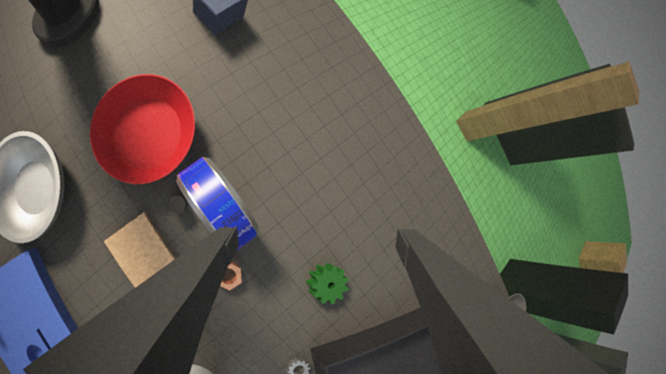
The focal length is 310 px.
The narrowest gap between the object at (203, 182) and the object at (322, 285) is 82 millimeters.
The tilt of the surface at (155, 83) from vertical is 28 deg.
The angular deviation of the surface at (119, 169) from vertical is 29 deg.
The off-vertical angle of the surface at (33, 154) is 57 deg.
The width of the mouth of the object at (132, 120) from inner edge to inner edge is 104 millimeters.
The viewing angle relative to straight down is 23 deg.
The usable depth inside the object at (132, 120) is 27 millimeters.
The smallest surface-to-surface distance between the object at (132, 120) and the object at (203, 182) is 9 millimeters.
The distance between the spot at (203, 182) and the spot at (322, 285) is 168 millimeters.
